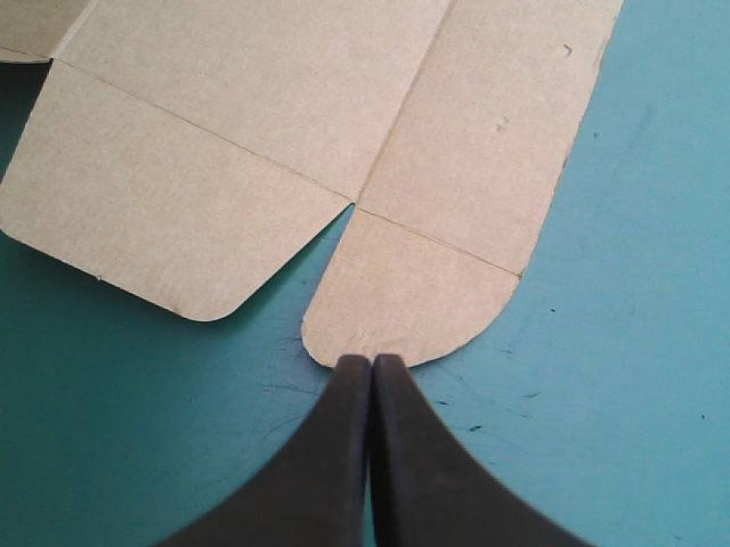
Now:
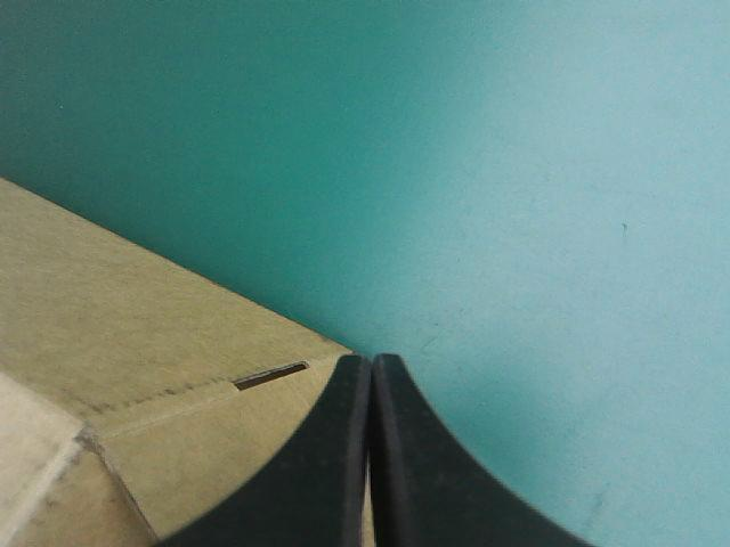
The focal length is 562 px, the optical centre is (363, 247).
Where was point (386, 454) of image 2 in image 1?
on the gripper
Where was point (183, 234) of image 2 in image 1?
out of view
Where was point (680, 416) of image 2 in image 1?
[709, 48]
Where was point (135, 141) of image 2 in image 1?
out of view
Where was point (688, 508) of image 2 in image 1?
[720, 109]
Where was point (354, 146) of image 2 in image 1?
out of view
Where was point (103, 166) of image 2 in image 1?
out of view
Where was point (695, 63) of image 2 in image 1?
out of view
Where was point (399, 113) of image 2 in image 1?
out of view
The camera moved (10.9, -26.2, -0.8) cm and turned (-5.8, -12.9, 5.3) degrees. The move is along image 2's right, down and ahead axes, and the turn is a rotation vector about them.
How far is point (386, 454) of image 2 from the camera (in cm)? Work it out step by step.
In image 1: it moves with the camera, so can't triangulate
Depth ≈ 8.4 cm
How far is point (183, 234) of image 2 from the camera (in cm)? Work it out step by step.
In image 1: out of view, so can't triangulate
Depth ≈ 37.3 cm
